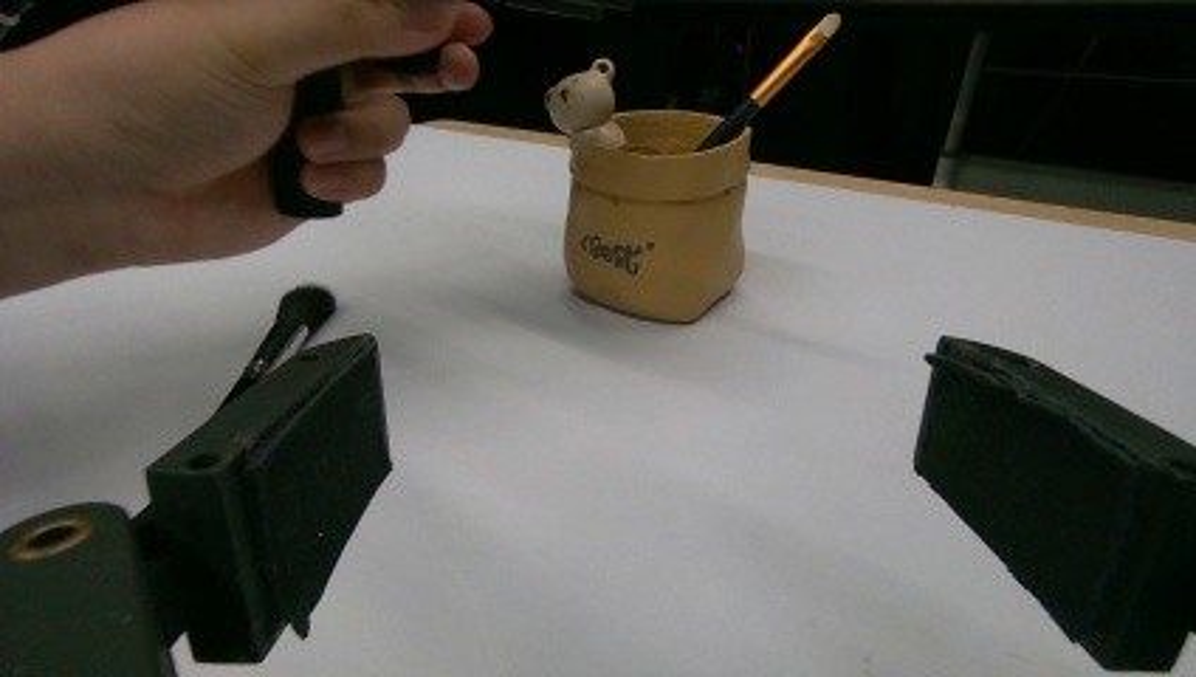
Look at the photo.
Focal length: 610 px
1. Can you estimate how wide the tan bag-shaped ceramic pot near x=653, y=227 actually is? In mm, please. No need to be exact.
Around 78 mm
